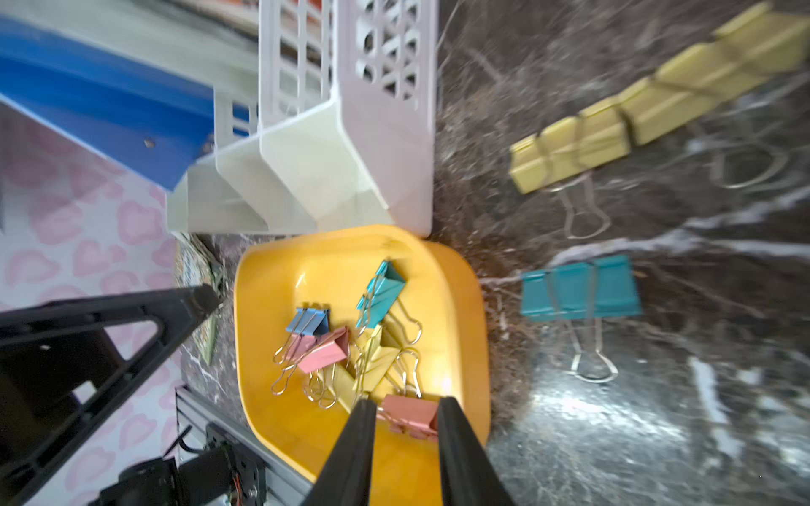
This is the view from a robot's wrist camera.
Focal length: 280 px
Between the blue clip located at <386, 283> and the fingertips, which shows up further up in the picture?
the blue clip located at <386, 283>
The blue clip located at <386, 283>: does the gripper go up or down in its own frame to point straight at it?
down
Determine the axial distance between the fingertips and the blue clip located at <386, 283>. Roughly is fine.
127 millimetres
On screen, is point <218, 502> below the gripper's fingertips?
yes
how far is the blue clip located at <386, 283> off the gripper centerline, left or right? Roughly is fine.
left 14 millimetres
